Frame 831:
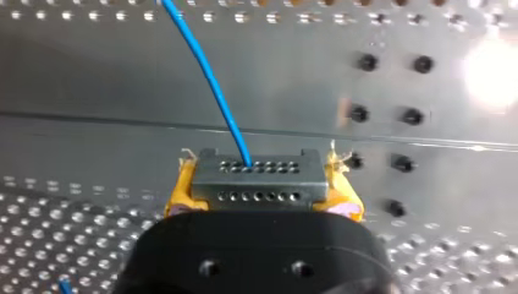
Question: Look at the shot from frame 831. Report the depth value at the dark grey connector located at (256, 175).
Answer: about 11.8 centimeters

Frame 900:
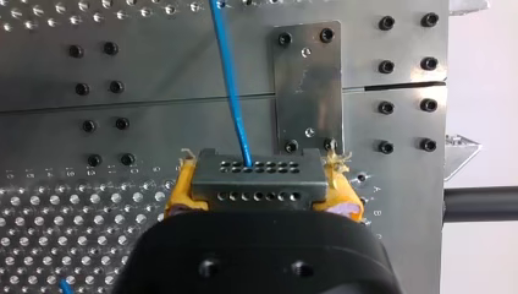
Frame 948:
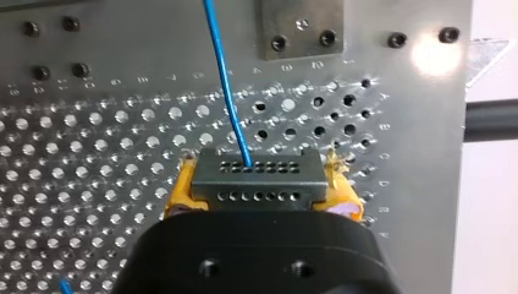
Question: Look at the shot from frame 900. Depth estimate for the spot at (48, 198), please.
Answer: about 33.5 centimeters

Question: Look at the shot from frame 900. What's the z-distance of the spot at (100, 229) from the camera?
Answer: about 33.5 centimeters

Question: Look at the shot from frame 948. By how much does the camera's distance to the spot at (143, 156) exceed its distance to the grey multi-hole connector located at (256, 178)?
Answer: about 15.8 centimeters

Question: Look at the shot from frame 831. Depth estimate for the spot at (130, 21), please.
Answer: about 24.0 centimeters

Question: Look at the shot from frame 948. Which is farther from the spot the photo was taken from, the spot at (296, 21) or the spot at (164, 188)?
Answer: the spot at (164, 188)

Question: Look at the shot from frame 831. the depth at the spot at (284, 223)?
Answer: about 8.3 centimeters

